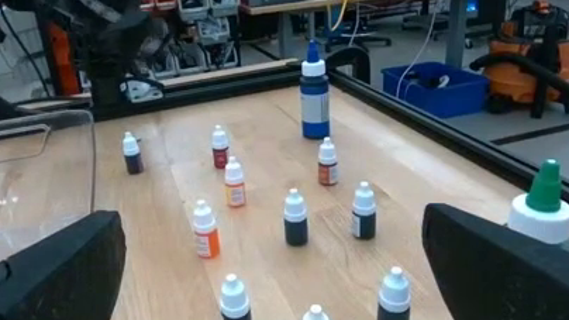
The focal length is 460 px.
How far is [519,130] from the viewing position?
2759 mm

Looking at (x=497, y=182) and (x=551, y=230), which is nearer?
(x=551, y=230)

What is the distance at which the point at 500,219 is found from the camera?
1.326ft

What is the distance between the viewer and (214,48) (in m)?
2.572

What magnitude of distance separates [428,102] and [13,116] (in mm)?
2649

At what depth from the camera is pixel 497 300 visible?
8.6 cm

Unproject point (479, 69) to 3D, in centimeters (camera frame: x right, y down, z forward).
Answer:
(132.9, -62.4, 325.0)

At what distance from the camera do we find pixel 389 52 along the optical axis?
4526 mm

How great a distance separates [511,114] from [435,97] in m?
0.497

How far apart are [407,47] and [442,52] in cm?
83.9

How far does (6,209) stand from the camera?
461 millimetres

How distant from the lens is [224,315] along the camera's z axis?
0.927 ft

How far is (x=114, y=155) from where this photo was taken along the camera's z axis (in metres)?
0.574

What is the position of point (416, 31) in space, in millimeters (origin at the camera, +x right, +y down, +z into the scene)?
(1461, -1444, 5220)

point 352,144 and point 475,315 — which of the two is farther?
point 352,144

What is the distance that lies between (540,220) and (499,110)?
309.5cm

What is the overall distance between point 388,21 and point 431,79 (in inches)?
110.58

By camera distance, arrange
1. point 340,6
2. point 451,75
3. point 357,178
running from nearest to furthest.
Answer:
point 357,178
point 340,6
point 451,75

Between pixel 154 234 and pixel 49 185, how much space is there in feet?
0.628

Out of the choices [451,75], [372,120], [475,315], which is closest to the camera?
[475,315]

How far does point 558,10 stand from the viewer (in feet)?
9.684

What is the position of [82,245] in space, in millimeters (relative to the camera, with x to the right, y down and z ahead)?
(-36, 15, 77)

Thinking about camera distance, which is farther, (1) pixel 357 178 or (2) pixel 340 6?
(2) pixel 340 6
